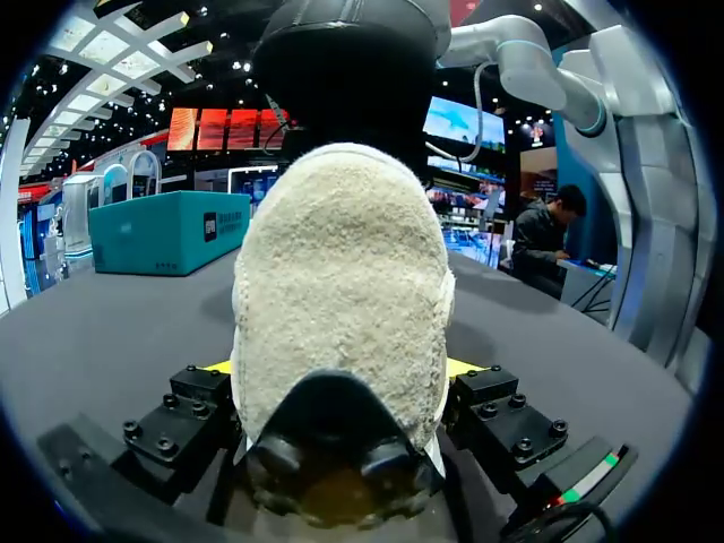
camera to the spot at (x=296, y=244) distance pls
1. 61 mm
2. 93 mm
1
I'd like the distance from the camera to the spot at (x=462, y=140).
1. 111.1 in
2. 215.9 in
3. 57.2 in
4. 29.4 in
1
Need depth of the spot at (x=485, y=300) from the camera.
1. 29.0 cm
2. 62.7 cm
1
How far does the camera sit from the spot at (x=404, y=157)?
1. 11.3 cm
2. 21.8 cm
1
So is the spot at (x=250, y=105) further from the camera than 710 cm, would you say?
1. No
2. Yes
1
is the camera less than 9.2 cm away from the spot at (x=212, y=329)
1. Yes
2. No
2
